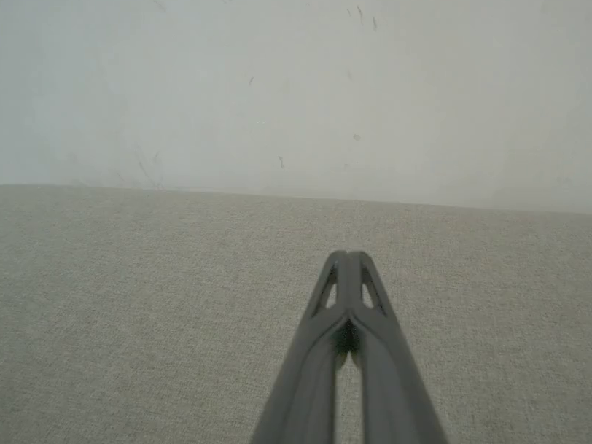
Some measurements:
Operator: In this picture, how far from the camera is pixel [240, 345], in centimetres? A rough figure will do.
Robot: 26 centimetres
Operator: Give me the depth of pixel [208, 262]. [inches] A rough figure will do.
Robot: 14 inches
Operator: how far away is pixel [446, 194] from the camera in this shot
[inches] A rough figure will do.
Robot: 22 inches
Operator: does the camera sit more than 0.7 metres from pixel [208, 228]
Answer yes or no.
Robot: No
